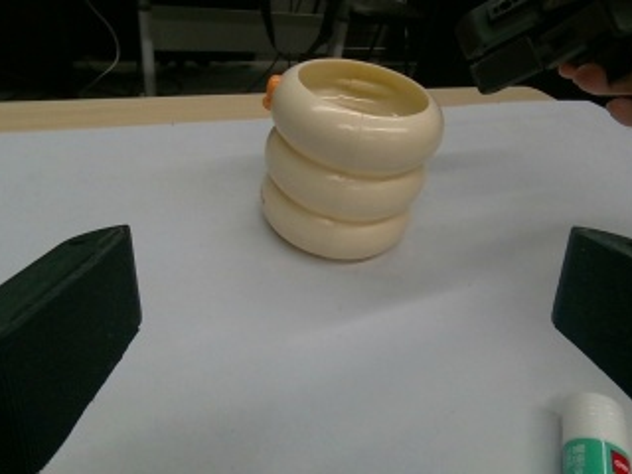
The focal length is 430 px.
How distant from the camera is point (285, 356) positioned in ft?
0.72

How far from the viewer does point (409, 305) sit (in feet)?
0.85

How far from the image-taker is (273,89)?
24.8 cm

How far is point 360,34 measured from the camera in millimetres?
2233

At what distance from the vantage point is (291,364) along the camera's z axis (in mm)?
217

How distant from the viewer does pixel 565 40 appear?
0.24m

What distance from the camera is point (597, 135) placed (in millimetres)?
525

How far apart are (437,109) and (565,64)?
0.09 metres

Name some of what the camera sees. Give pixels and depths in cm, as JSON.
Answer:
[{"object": "cup", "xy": [348, 160], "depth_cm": 22.7}]

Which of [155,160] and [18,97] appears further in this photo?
[18,97]

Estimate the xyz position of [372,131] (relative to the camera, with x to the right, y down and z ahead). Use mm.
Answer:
(29, -54, 219)

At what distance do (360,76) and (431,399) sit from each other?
0.654ft

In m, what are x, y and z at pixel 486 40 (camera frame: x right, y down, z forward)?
(0.095, -0.110, 0.237)

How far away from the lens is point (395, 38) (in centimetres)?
225.3

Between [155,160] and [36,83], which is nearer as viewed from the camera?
[155,160]

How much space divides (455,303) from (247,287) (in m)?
0.13

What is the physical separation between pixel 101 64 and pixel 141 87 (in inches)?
8.06

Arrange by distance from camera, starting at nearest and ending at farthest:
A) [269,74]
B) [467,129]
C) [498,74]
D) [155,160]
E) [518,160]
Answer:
[498,74]
[155,160]
[518,160]
[467,129]
[269,74]
